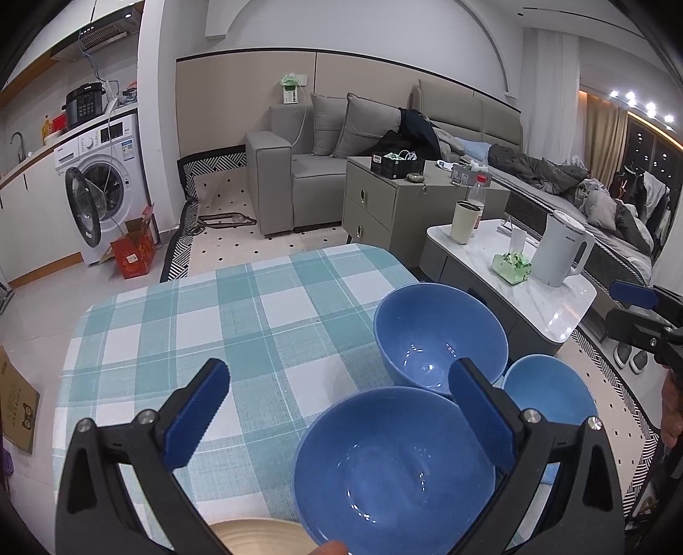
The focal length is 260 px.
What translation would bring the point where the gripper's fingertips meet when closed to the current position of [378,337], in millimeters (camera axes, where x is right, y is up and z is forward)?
(41, -22, 138)

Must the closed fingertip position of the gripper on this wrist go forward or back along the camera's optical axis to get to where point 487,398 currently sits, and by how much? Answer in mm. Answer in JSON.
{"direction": "back", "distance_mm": 53}

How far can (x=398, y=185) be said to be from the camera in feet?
2.717

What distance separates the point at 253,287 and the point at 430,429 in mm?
359

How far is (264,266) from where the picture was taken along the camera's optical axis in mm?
496

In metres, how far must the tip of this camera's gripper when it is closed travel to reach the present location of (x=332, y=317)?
0.275

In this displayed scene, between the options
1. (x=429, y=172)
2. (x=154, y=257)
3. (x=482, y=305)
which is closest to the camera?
(x=482, y=305)

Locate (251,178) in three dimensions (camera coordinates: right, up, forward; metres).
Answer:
(-0.555, 0.663, 1.493)

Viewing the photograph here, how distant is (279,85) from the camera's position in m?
1.481

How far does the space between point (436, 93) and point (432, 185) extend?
1750 mm

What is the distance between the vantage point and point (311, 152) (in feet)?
5.745

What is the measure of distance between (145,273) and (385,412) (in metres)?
1.437

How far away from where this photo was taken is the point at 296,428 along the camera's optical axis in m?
0.264

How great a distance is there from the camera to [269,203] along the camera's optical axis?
1.315 m

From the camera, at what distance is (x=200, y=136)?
1.512m

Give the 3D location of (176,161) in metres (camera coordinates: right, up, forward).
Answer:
(-1.120, 0.842, 1.399)

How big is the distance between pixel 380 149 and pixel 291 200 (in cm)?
68.1

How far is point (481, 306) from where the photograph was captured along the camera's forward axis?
318 mm

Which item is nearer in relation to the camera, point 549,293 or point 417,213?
point 549,293

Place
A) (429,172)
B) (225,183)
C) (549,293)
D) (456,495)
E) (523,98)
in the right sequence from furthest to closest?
1. (523,98)
2. (225,183)
3. (429,172)
4. (549,293)
5. (456,495)

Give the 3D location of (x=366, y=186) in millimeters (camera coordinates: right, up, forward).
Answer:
(113, 399, 1019)

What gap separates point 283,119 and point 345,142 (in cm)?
49.4

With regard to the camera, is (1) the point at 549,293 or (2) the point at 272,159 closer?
(1) the point at 549,293

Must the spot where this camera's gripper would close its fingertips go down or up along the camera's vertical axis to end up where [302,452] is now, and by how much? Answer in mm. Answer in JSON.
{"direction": "down", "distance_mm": 98}

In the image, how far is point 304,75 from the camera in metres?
1.485

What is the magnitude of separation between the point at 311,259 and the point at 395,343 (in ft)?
0.882

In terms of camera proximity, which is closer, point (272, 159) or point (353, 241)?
point (272, 159)
